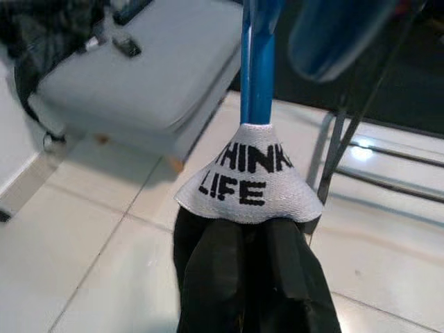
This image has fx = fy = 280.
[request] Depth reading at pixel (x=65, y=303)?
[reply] 70.8 centimetres
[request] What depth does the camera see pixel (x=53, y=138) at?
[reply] 82.2 centimetres
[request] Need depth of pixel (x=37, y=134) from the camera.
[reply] 84.3 centimetres
